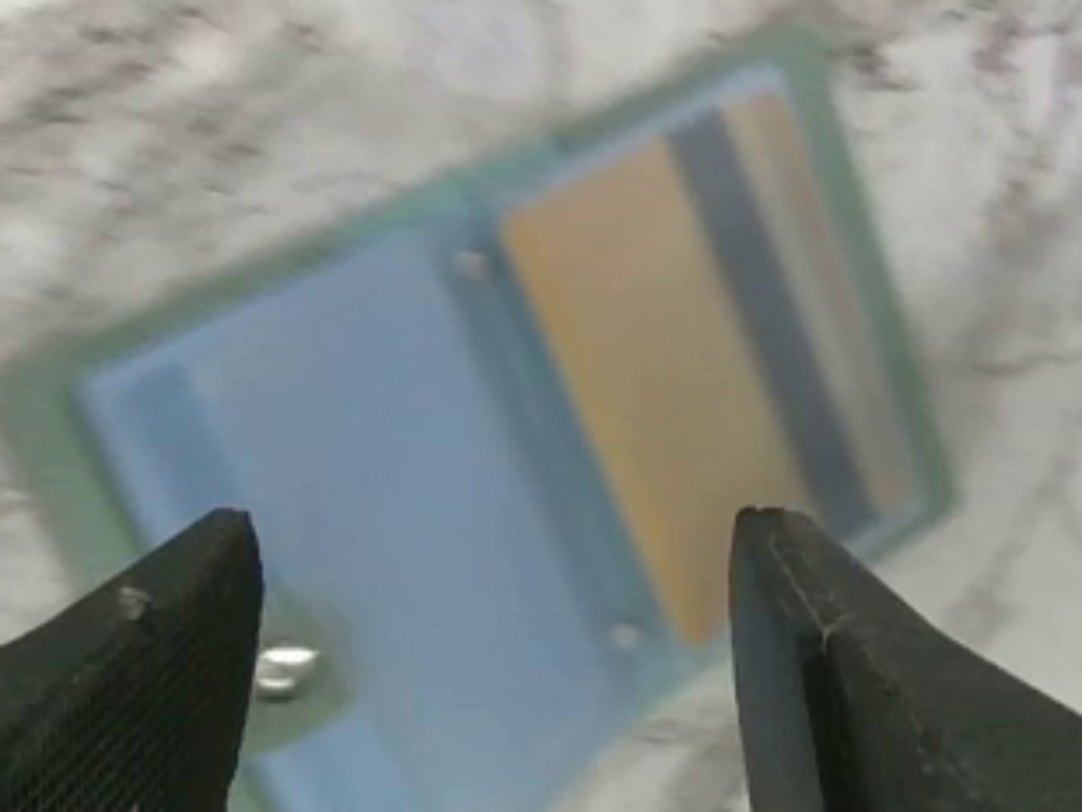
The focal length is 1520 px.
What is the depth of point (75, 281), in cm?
23.0
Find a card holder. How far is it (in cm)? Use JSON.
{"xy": [365, 456], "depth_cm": 25.2}
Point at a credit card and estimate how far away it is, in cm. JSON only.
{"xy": [653, 369], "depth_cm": 27.4}
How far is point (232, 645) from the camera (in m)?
0.137
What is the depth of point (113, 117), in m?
0.231
